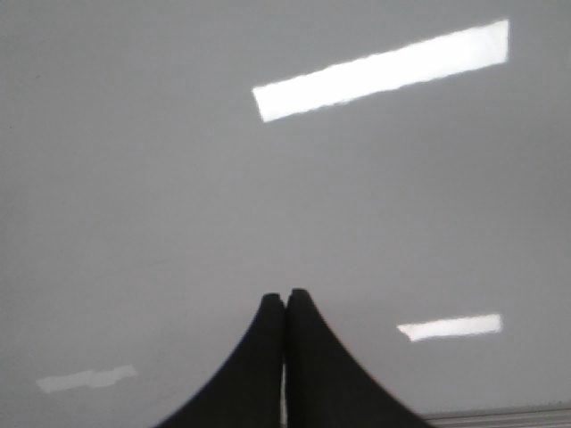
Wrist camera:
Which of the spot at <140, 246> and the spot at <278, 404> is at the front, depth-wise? The spot at <278, 404>
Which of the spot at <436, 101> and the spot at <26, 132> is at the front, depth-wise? The spot at <436, 101>
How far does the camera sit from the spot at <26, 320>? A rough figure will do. 0.27 meters
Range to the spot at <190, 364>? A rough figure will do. 0.24 meters
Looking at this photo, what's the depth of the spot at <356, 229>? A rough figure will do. 0.24 meters
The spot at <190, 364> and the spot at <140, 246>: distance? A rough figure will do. 0.07 meters
